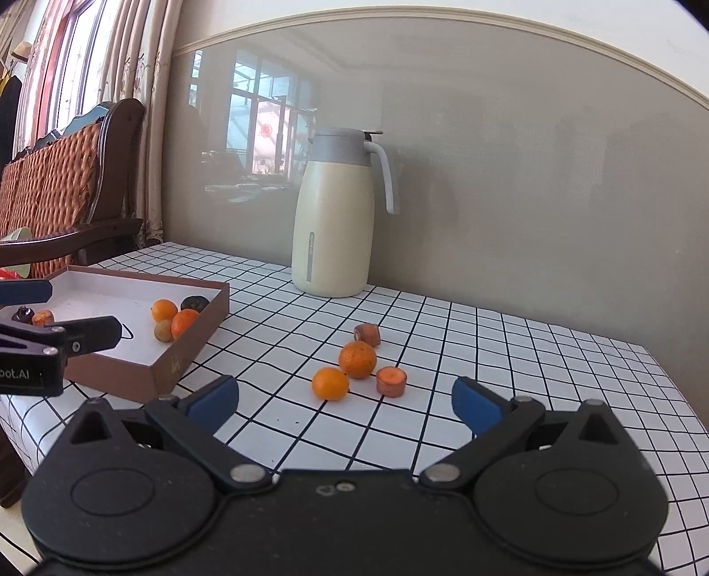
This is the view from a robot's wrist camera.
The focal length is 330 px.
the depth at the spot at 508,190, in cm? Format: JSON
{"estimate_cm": 51}
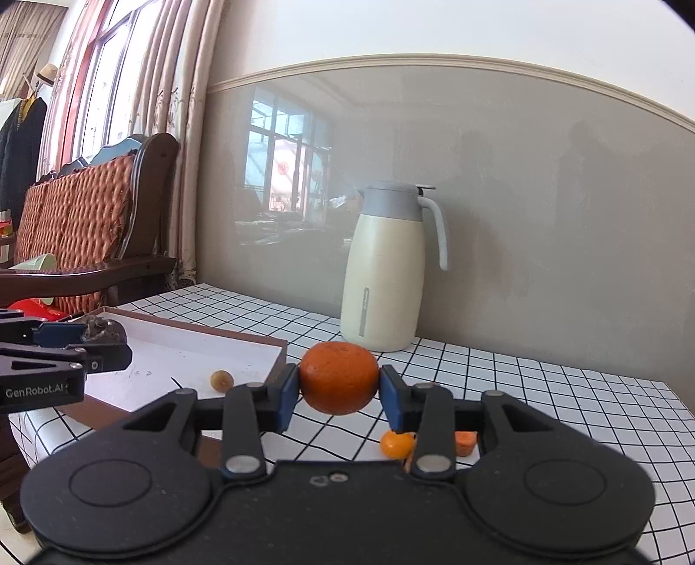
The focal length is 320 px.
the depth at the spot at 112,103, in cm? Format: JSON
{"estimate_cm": 113}
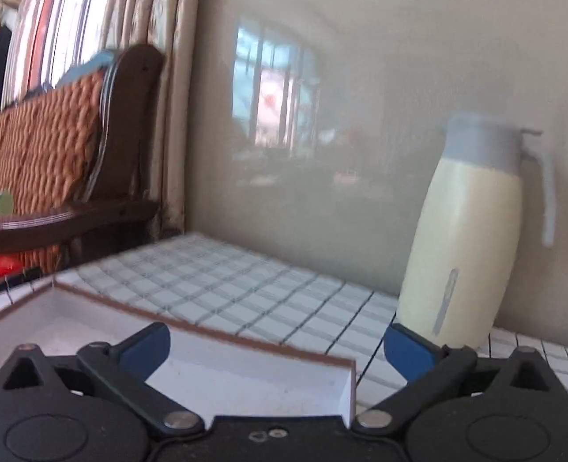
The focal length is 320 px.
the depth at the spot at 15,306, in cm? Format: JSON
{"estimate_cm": 25}
